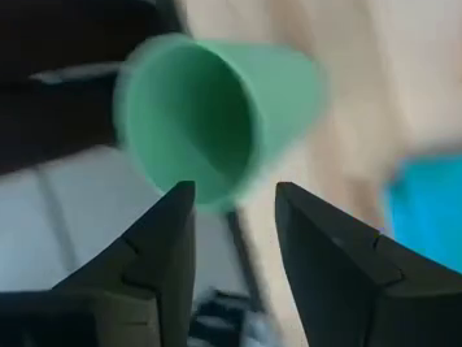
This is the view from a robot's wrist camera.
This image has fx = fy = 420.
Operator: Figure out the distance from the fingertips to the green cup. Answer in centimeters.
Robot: about 15.6 centimeters
